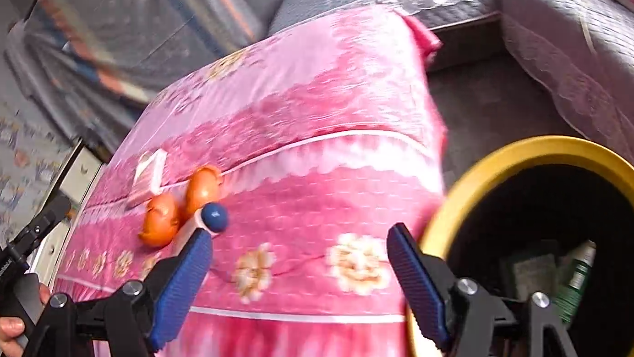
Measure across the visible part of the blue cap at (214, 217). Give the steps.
Real size: about 3.1 cm
Edges: (214, 202), (214, 232)
Size in the image = 232 - 202 = 30 px
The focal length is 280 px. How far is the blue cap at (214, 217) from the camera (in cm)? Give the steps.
Depth = focal length * real size / size in the image = 280 * 3.1 / 30 = 28.9 cm
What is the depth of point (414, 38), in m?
0.56
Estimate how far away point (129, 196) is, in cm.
42.4
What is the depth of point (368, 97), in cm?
32.3
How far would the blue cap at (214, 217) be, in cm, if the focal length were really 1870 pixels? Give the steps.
Depth = focal length * real size / size in the image = 1870 * 3.1 / 30 = 193.2 cm
